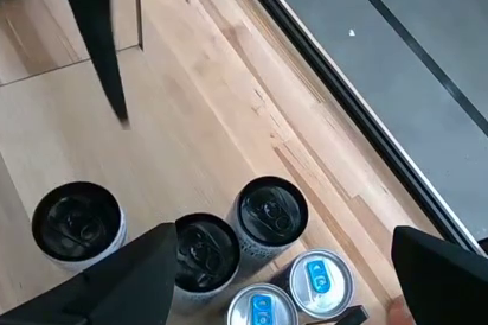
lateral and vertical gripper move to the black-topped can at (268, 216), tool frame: left by 3 millimeters, down by 74 millimeters
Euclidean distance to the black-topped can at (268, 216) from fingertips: 174 millimeters
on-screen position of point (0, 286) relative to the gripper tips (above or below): below
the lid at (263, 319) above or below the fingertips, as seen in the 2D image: below
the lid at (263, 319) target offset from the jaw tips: left by 7 millimeters, down by 136 millimeters, forward by 121 millimeters
